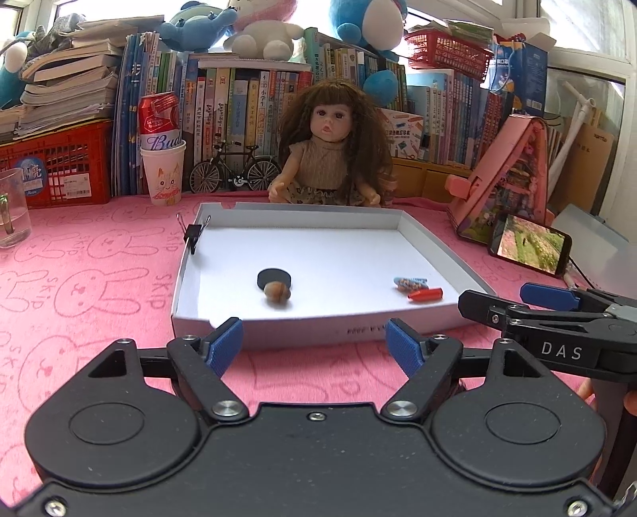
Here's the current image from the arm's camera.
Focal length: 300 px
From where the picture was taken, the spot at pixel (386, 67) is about 20.6 inches away.
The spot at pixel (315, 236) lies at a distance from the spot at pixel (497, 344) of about 13.0 inches.
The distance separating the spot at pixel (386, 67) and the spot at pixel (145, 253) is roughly 22.2 inches.
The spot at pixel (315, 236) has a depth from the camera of 15.9 inches.
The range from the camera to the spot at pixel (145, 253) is 12.3 inches.
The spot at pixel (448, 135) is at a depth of 23.9 inches.
